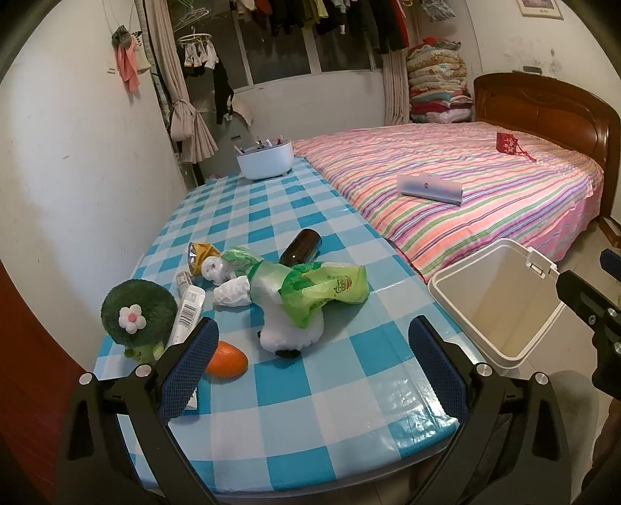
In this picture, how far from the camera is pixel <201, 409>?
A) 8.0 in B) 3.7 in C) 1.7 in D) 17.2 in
A)
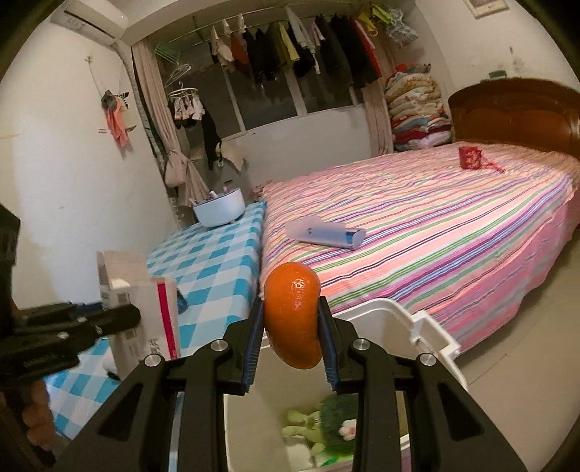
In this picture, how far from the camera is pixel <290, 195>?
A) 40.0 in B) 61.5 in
A)
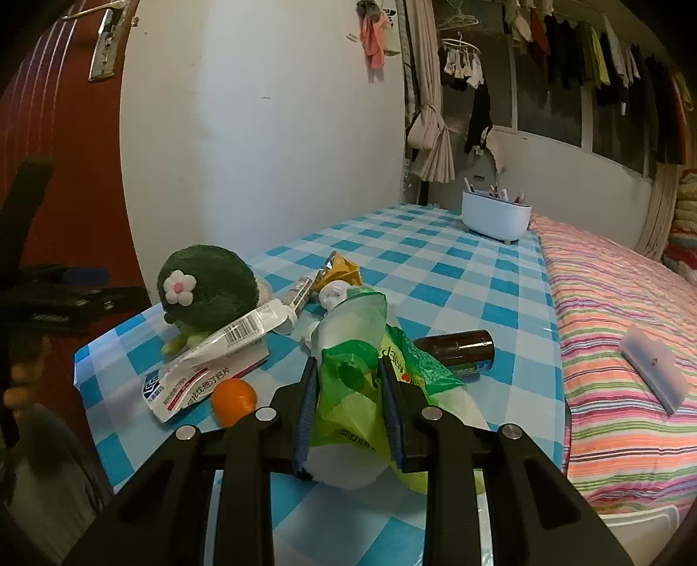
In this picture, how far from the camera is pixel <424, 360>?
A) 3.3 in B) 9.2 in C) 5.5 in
C)
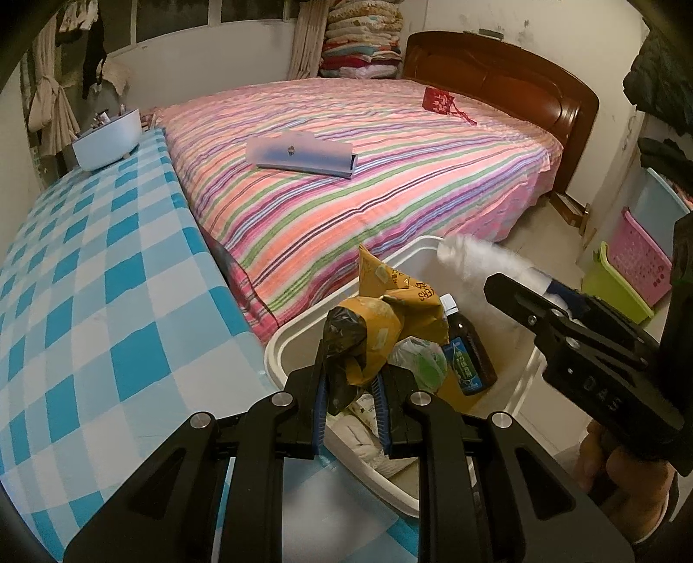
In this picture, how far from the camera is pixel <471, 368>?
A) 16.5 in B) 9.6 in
B)
